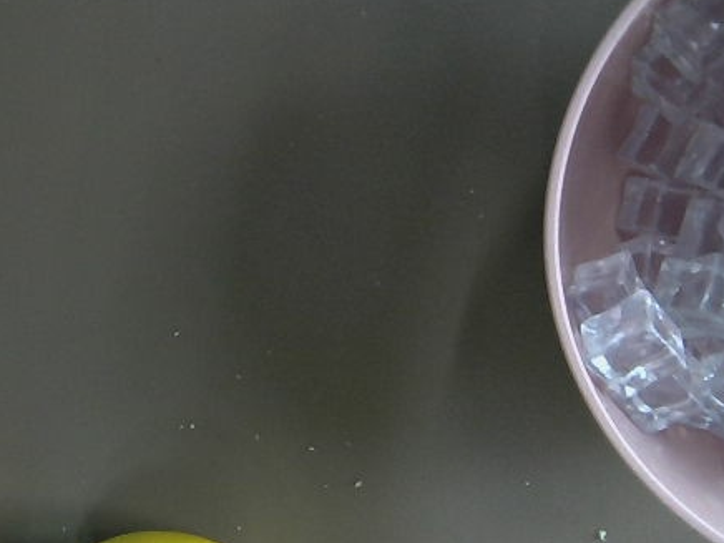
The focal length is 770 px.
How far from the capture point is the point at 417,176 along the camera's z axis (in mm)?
315

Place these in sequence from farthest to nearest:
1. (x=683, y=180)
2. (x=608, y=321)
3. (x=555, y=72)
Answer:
(x=555, y=72)
(x=683, y=180)
(x=608, y=321)

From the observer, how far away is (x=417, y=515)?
0.32 metres

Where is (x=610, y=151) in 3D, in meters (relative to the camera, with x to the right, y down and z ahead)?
(0.090, -0.044, 0.284)

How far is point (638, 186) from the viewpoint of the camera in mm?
290

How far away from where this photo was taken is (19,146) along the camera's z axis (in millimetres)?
324

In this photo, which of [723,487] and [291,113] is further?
[291,113]

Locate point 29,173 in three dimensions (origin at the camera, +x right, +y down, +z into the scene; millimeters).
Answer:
(-144, -43, 325)

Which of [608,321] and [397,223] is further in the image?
[397,223]

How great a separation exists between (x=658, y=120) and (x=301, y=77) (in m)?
0.14

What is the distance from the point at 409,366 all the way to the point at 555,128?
113mm

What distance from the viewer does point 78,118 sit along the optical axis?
12.67 inches

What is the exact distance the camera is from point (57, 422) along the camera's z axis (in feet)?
1.09

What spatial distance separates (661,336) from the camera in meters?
0.25

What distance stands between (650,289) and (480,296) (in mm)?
72

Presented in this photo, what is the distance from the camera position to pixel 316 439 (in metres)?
0.33

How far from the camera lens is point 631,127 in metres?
0.28

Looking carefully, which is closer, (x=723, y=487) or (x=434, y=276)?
(x=723, y=487)

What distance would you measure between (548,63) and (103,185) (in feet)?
0.63

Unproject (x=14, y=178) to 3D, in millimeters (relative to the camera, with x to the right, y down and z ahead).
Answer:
(-151, -40, 325)

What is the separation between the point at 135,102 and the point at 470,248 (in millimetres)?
154

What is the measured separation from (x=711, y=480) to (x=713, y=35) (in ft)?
0.47

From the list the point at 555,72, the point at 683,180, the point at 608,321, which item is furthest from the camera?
the point at 555,72
